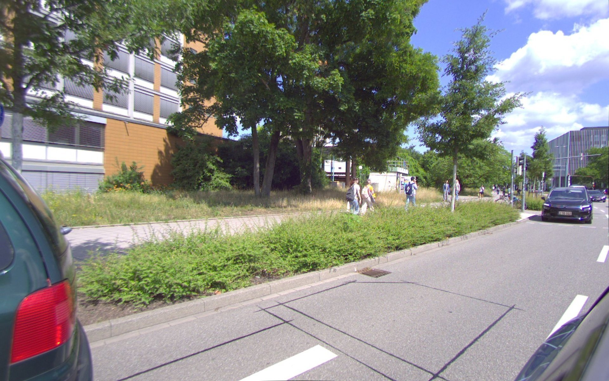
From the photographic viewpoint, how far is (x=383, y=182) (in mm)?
28402

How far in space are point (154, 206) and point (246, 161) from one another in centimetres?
1569

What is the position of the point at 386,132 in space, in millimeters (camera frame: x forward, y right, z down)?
(16669, 4536, -2742)

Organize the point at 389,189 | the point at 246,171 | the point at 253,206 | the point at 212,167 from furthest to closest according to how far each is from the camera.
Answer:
1. the point at 389,189
2. the point at 246,171
3. the point at 212,167
4. the point at 253,206

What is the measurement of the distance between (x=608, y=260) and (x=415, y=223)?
3.88m

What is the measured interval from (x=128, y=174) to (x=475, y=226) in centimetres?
1837

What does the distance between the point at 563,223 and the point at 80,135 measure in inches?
971

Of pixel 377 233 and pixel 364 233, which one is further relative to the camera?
pixel 377 233

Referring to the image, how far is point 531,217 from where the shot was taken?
1585cm

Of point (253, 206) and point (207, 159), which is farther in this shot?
point (207, 159)

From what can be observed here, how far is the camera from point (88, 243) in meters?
6.80

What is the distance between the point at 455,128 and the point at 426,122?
1.32 metres

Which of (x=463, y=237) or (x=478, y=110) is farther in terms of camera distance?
(x=478, y=110)

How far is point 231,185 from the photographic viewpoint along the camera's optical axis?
24.4 meters

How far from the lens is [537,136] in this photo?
2488cm

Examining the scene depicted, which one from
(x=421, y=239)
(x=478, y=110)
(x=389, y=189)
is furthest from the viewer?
(x=389, y=189)

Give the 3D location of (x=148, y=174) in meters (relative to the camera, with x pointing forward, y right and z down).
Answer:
(21.59, -10.42, -0.85)

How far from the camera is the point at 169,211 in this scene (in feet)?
37.3

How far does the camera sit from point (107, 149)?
1916 centimetres

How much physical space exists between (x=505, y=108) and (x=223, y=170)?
19.2 metres

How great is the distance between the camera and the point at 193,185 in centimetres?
2244

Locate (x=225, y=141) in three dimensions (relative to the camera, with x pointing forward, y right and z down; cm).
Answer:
(2826, -669, -395)

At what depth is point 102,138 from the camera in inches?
752
